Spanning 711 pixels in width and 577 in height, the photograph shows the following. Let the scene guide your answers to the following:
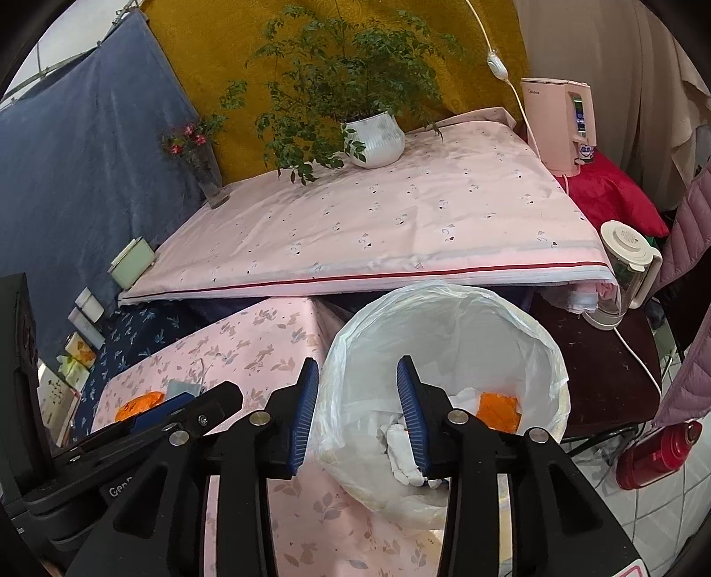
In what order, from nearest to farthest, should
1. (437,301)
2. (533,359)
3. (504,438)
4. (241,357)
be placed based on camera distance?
(504,438)
(533,359)
(437,301)
(241,357)

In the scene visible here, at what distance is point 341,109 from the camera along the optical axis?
1.978 ft

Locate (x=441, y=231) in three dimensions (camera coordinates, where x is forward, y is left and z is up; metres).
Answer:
(0.365, -0.117, 0.094)

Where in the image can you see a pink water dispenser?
[560,124]

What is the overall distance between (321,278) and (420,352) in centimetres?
17.4

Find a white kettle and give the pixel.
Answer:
(627,271)

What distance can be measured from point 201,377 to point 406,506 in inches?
13.63

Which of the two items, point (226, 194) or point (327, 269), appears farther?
point (226, 194)

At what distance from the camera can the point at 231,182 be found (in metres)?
1.114

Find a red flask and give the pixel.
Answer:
(658,453)

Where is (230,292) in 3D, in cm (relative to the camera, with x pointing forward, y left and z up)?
(47.6, 23.5, 1.1)

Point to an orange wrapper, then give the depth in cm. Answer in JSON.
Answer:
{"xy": [500, 411], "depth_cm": 31.6}

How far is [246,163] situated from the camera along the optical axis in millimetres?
1038

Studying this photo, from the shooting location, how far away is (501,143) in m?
0.535

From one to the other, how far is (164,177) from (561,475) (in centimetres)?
137.5

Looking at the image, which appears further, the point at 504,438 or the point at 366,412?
the point at 366,412

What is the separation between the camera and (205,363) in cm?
39.0

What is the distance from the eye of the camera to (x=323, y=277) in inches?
15.46

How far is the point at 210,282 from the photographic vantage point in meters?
0.498

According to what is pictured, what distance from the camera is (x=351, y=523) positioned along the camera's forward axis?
0.183 m

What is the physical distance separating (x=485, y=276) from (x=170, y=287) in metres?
0.671
